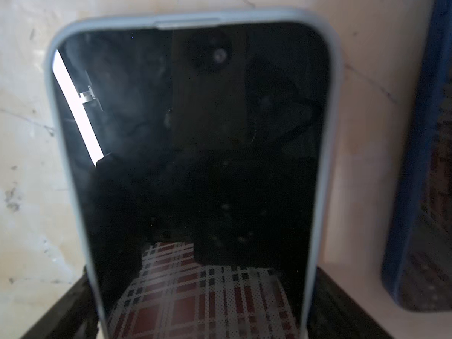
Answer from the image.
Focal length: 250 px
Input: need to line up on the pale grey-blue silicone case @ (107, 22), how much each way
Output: left 0.022 meters / up 0.085 meters
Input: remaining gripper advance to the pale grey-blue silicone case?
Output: 0.008 meters
